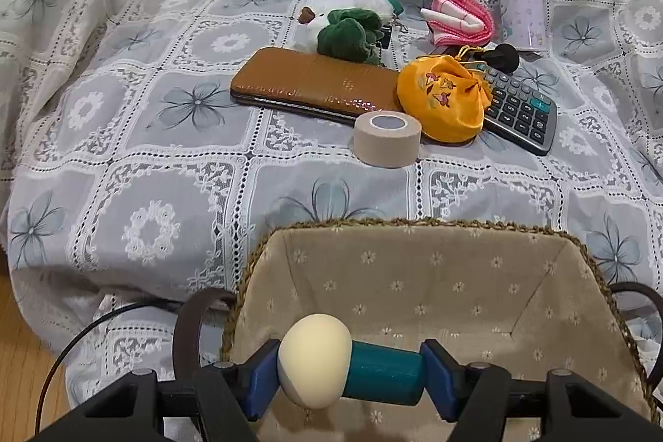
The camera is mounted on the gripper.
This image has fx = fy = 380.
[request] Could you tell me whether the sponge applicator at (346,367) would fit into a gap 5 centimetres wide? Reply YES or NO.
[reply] YES
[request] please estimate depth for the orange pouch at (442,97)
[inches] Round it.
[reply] approx. 10 inches
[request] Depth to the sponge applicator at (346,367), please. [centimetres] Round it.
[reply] approx. 13 centimetres
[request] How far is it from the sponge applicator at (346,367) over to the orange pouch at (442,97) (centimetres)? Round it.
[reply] approx. 22 centimetres
